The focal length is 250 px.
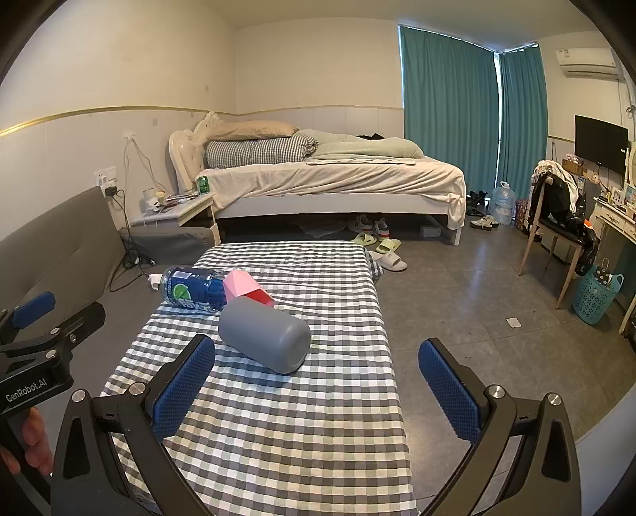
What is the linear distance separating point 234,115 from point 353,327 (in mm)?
3147

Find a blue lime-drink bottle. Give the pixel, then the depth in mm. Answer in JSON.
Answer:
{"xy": [194, 291], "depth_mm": 355}

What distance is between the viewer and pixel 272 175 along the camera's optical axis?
5.159 feet

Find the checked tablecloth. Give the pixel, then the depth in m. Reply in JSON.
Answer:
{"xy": [286, 428], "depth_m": 0.213}

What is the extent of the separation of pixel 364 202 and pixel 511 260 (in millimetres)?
1264

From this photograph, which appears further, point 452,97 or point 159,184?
point 452,97

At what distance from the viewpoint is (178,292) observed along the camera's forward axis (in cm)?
35.9

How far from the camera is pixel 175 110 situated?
1401mm

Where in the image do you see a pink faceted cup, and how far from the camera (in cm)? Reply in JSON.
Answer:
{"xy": [242, 286], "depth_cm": 34.3}

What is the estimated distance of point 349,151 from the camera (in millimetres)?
1914

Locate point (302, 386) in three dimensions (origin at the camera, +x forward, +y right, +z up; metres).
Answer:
(0.263, -0.018, -0.141)

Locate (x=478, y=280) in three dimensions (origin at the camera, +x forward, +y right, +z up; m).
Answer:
(1.292, 1.007, -0.085)

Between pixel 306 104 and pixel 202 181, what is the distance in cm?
193.7

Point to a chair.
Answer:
(556,222)

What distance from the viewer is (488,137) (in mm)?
2519

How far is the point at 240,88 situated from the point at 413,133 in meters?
2.313

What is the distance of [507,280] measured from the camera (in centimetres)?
125.7

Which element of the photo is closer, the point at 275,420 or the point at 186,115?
the point at 275,420

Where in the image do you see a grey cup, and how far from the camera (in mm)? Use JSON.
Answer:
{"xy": [264, 334], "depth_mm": 254}

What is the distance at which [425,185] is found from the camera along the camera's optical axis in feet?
4.899

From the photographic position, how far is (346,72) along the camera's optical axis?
232.2 cm

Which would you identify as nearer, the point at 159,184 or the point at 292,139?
the point at 159,184
